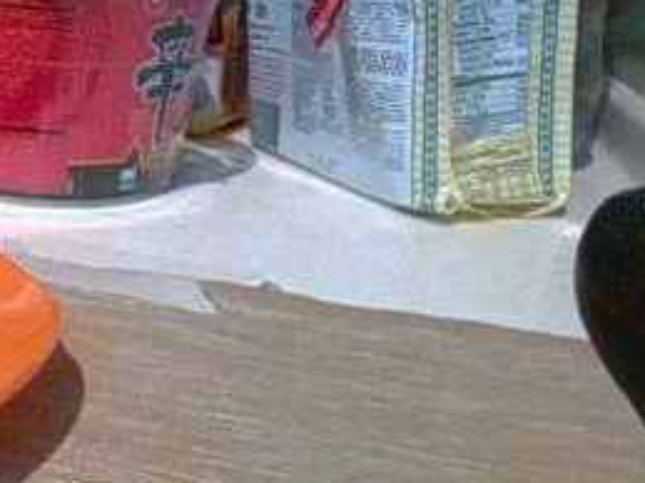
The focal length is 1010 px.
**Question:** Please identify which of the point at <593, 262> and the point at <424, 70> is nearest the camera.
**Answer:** the point at <593, 262>

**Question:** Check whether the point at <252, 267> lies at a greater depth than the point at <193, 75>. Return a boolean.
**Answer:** false

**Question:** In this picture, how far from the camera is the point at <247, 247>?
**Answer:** 13.4 in

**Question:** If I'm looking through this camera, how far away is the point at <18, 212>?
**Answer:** 13.7 in

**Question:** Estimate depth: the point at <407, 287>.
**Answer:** 12.6 in

